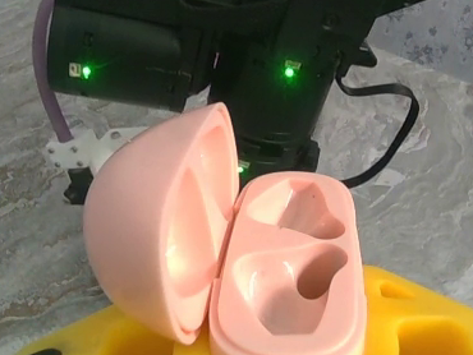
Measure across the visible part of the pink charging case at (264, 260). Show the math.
Actual size ~ 3.8 cm
Edges: (90, 260), (361, 260)
Apparent size = 361 - 90 = 271 px
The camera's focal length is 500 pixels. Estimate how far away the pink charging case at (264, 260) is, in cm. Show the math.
Depth = focal length * actual size / apparent size = 500 * 3.8 / 271 = 7.0 cm
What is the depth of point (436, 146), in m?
0.533
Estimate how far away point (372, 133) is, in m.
0.524
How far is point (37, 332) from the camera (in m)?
0.305
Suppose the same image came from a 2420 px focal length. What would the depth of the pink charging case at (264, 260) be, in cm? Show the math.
Depth = focal length * actual size / apparent size = 2420 * 3.8 / 271 = 33.9 cm
